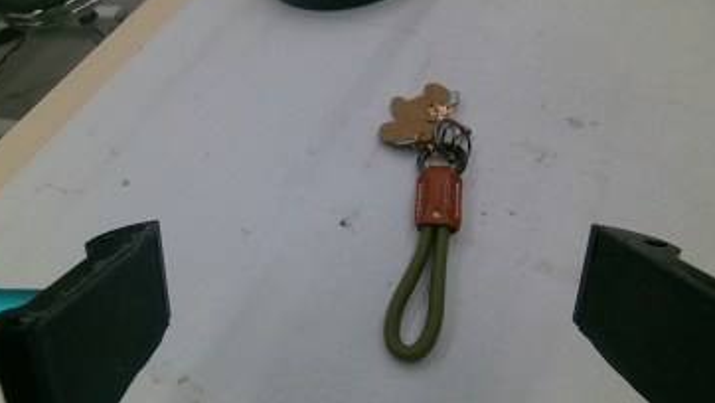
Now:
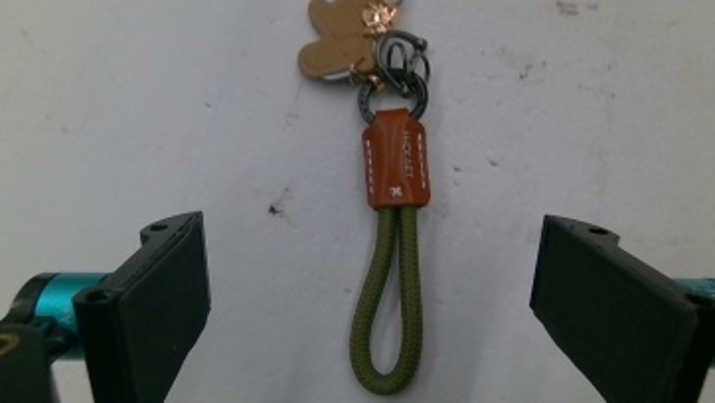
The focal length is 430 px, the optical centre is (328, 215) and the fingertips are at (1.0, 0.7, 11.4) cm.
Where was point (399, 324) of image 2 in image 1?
[425, 312]
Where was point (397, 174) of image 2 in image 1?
[439, 204]
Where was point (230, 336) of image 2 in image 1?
[293, 305]
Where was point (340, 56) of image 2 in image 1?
[408, 131]
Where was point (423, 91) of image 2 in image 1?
[464, 158]
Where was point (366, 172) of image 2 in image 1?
[416, 205]
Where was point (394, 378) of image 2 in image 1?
[415, 349]
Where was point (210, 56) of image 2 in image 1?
[317, 123]
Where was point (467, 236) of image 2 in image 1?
[486, 259]
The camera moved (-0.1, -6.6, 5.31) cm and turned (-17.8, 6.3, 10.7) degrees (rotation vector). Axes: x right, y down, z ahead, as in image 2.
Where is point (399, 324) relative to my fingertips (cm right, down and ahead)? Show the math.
Match in image 1: (425, 312)
Lens distortion: small
With the camera's turn undone = (425, 312) rotated by (17.8, -6.3, -10.7) degrees = (379, 162)
Disparity in y = 162 - 324 = -162 px
Pixels from centre = 162 - 215 = -53 px
Depth = (focal length * move down - pixels from centre * move ahead) / disparity = (430 * (-6.6) - (-53) * 5.31) / (-162) = (-2838 - (-281.43)) / (-162) = -2556.57 / (-162) = 15.8 cm
Right of the camera = (x - centre x) * depth / focal length = (399 - 328) * 15.8 / 430 = 2.6 cm
Down from the camera = (y - centre y) * depth / focal length = (324 - 215) * 15.8 / 430 = 4.0 cm
Offset = (right, down, depth) - fingertips = (2.6, 4.0, 15.8) - (1.0, 0.7, 11.4) = (1.6, 3.3, 4.4) cm
If I closed now, would that point be between the fingertips? no
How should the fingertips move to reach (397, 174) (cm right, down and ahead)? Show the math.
Match in image 1: (439, 204)
Lens distortion: small
With the camera's turn undone = (439, 204) rotated by (17.8, -6.3, -10.7) degrees = (378, 50)
Disparity in y = 50 - 174 = -124 px
Pixels from centre = 50 - 215 = -165 px
Depth = (focal length * move down - pixels from centre * move ahead) / disparity = (430 * (-6.6) - (-165) * 5.31) / (-124) = (-2838 - (-876.15)) / (-124) = -1961.85 / (-124) = 15.8 cm
Right of the camera = (x - centre x) * depth / focal length = (397 - 328) * 15.8 / 430 = 2.5 cm
Down from the camera = (y - centre y) * depth / focal length = (174 - 215) * 15.8 / 430 = -1.5 cm
Offset = (right, down, depth) - fingertips = (2.5, -1.5, 15.8) - (1.0, 0.7, 11.4) = (1.5, -2.2, 4.4) cm
If I closed now, would that point be between the fingertips? no
